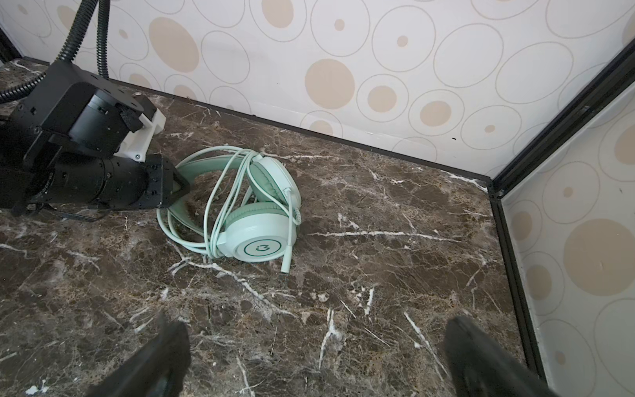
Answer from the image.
Query: I'm trying to tell which is farther from the camera, the spot at pixel (210, 33) or the spot at pixel (50, 90).
Result: the spot at pixel (210, 33)
Query: Which is the far one, the spot at pixel (72, 243) or the spot at pixel (494, 217)?
Result: the spot at pixel (494, 217)
Query: Checking: how far is the spot at pixel (553, 125) from my camera right now? Measure in meters.
Result: ~0.468 meters
Query: Estimate how far from the lens the spot at pixel (610, 13) is. Measure in meters.
Result: ~0.345 meters
Query: Between the spot at pixel (610, 13) and the spot at pixel (553, 125), how far is it? Measure in meters.
Result: ~0.169 meters
